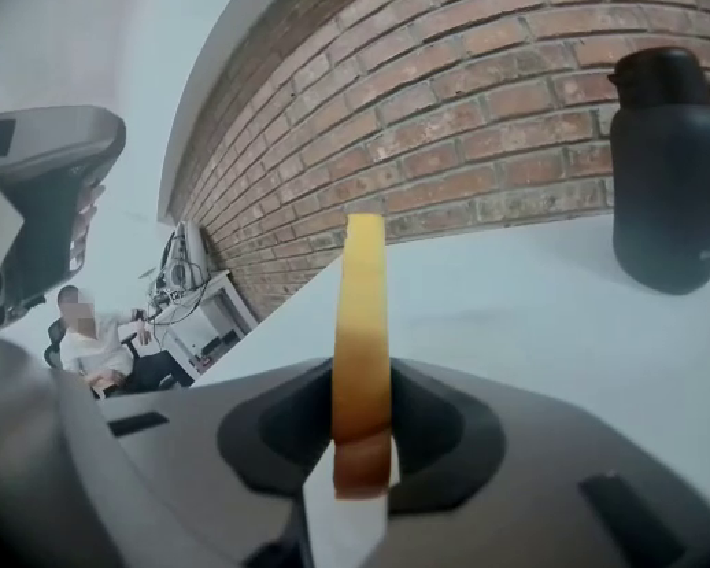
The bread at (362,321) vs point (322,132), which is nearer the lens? The bread at (362,321)
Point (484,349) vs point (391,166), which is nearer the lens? Point (484,349)
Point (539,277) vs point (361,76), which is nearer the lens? Point (539,277)
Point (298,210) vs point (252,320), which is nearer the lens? Point (298,210)
